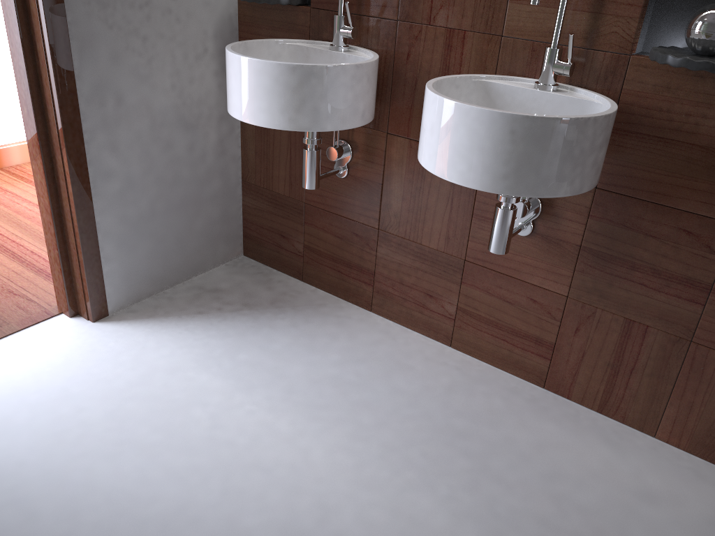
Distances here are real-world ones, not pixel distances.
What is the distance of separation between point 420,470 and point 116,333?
3.44 ft

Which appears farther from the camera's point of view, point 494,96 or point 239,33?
point 239,33

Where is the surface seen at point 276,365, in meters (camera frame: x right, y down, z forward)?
(-0.24, 0.29, 1.86)

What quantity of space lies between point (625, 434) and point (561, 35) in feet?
3.47

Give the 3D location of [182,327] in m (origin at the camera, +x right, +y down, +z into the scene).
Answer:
(-0.57, 0.19, 2.00)

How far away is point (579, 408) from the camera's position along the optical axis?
5.82 ft

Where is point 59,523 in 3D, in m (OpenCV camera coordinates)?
(-0.64, 0.55, 1.32)

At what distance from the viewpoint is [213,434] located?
1587 mm

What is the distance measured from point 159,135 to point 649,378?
1602 millimetres

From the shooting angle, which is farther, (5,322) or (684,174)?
(5,322)

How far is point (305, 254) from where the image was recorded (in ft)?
7.41

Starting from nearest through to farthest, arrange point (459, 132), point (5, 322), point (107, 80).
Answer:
point (459, 132), point (107, 80), point (5, 322)

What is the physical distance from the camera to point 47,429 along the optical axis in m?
1.56

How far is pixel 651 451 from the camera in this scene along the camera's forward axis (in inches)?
64.4

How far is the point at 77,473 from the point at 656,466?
1.43 metres

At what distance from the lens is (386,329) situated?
6.79ft

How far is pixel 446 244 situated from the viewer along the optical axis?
6.15 feet

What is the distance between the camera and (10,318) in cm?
197

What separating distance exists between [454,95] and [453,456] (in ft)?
2.97

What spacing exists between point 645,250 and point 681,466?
0.57 m

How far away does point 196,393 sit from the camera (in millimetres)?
1721

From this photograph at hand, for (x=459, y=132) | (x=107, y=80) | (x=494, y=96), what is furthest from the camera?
(x=107, y=80)

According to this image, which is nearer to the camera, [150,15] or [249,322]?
[150,15]
